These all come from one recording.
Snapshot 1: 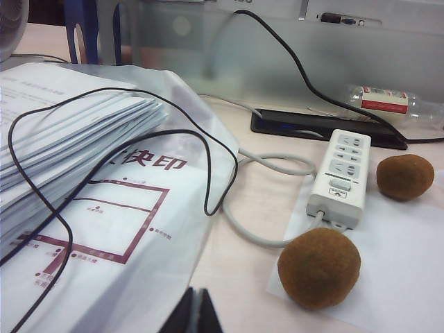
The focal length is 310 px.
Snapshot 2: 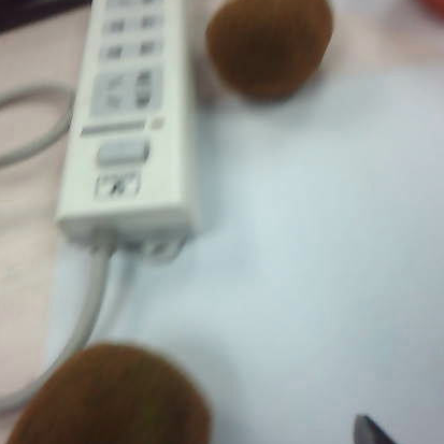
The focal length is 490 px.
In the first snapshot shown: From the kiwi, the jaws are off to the left as seen in the photo.
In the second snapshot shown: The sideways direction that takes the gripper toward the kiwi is left.
